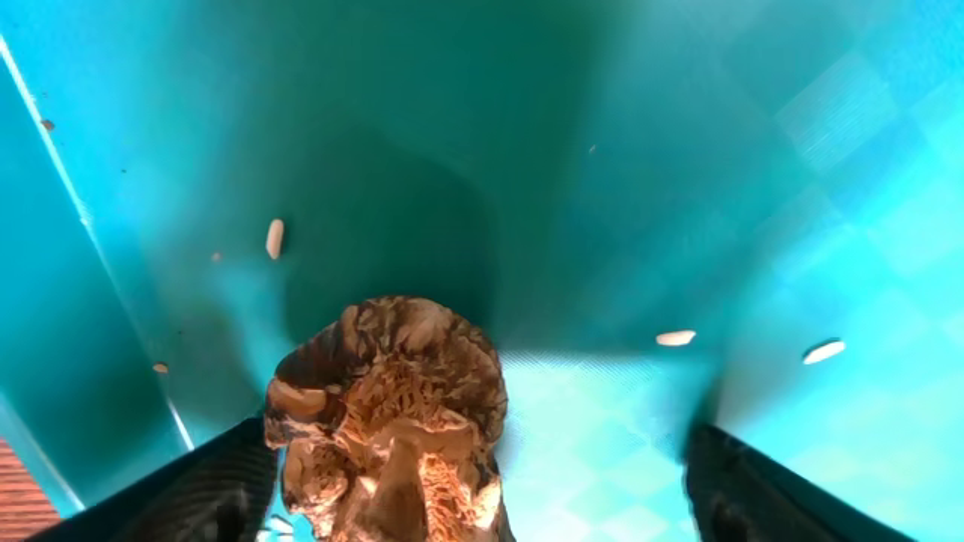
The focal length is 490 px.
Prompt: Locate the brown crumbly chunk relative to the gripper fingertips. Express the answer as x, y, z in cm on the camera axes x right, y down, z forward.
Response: -1.3, -1.2, -2.1

